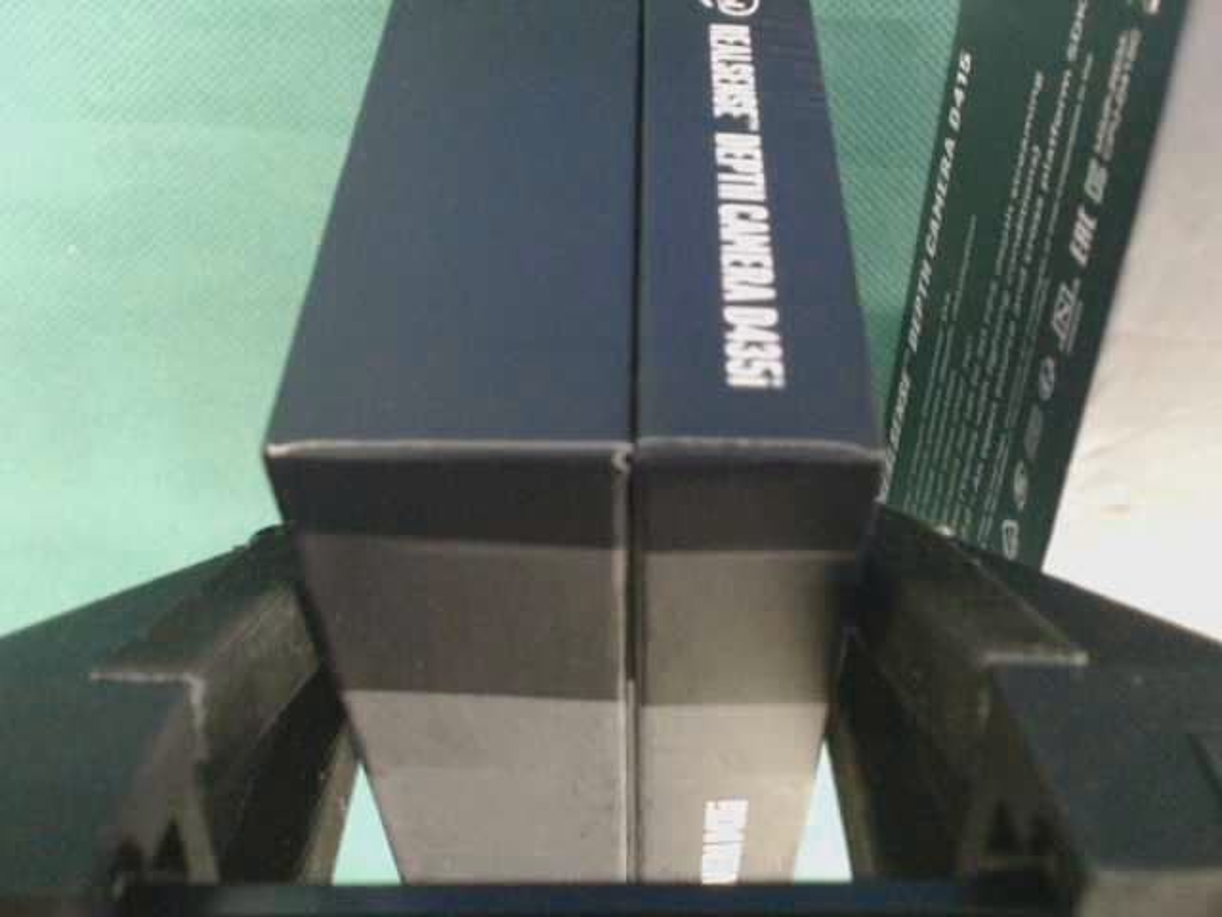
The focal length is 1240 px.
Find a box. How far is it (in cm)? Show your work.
Position in the image: (451, 434)
Endpoints: (268, 436), (629, 441)
Apparent size = √((629 - 268)² + (441 - 436)²) = 361 px
Actual size ≈ 2.6 cm
Distance from the camera = focal length · actual size / apparent size = 1240 · 2.6 / 361 = 8.9 cm
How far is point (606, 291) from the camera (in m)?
0.10
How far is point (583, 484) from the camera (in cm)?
9.0
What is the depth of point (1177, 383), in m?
0.14
